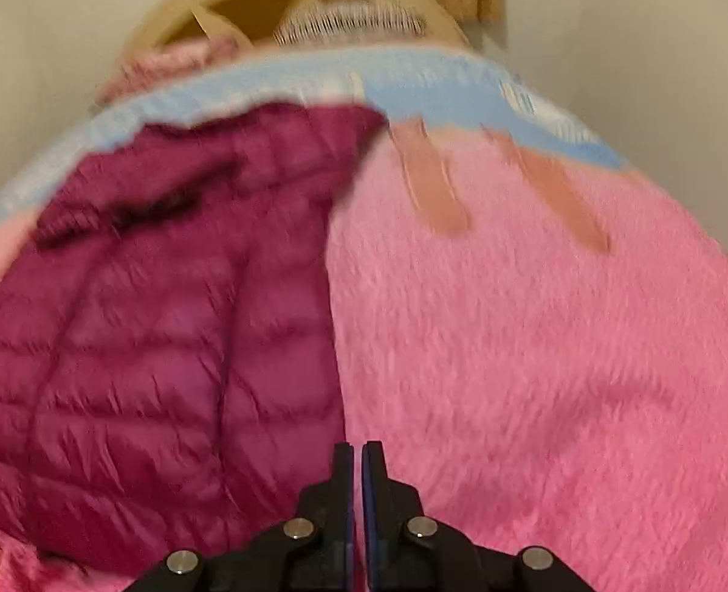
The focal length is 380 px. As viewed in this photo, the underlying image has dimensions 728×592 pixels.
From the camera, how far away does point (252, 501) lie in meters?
0.154

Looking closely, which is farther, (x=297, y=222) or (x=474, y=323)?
(x=297, y=222)

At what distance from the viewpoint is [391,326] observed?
22.2 cm

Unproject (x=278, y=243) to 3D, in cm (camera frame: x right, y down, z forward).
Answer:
(-5.8, -3.7, 25.3)

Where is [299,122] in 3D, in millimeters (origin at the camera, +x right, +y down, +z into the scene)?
(-75, -213, 419)

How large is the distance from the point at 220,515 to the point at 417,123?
0.485 m

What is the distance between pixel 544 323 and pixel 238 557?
212mm

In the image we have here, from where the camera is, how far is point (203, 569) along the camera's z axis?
5.5 centimetres

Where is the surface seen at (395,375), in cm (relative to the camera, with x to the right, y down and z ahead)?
(1.7, 4.2, 20.0)

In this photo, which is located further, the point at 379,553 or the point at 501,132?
the point at 501,132

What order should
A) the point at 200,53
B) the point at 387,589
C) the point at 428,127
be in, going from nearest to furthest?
the point at 387,589, the point at 428,127, the point at 200,53

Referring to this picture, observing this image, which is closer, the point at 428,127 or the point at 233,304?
the point at 233,304

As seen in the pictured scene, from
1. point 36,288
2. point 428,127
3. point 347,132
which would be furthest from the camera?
point 428,127

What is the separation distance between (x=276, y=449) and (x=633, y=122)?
5.674ft

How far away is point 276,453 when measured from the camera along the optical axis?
16.6 cm

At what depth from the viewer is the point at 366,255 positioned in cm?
26.7

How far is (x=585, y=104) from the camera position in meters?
1.481

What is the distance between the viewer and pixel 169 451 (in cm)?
16.6

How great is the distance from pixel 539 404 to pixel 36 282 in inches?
17.06

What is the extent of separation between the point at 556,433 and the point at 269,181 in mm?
296

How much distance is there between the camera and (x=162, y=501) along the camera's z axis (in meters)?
0.154

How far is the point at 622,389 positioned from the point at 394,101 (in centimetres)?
55.7

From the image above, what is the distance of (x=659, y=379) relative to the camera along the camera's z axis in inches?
7.09
